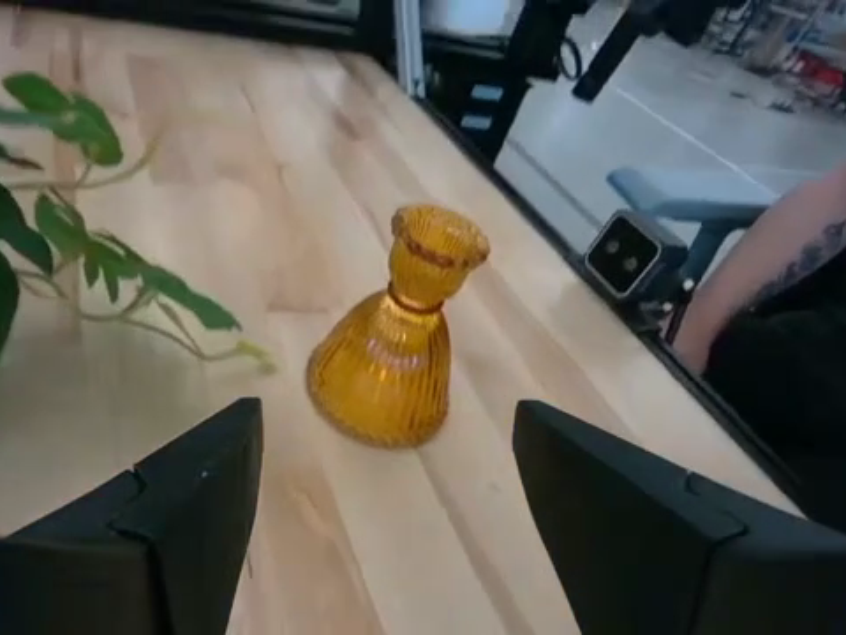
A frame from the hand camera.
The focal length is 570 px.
**Teleop check — nudging the hand 300 millimeters forward, would it still be short of the tall holder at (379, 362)?**
No.

